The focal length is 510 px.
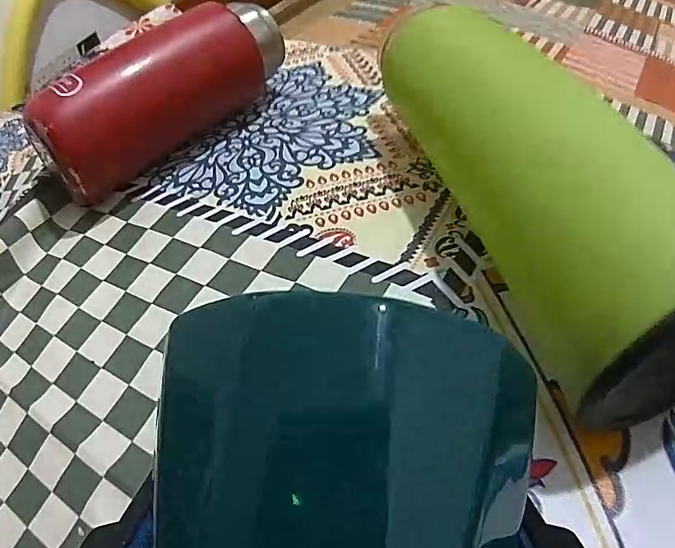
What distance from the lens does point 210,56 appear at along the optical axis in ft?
0.687

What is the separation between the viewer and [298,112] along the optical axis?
0.247 m

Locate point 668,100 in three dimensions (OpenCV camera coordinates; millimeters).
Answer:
(444, -254, 557)

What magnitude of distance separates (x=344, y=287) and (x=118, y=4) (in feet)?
4.320

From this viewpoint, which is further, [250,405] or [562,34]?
[562,34]

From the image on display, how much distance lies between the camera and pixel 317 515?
0.215 feet

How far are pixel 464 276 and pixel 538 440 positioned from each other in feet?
0.203

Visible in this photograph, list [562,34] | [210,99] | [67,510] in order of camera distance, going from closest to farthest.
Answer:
1. [67,510]
2. [210,99]
3. [562,34]

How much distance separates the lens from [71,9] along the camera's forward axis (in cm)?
100.1

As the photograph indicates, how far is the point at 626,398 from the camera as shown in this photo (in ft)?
0.344

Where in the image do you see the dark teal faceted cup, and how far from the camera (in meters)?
(343, 490), 0.066 meters

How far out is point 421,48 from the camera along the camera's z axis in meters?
0.175

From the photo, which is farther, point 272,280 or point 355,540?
point 272,280

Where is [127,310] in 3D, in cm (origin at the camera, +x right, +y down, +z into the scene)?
(-7.6, 1.2, 17.3)

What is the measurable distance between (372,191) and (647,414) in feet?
0.425

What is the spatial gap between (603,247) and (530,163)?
0.034 m

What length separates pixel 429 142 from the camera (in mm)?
173

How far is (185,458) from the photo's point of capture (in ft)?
0.248
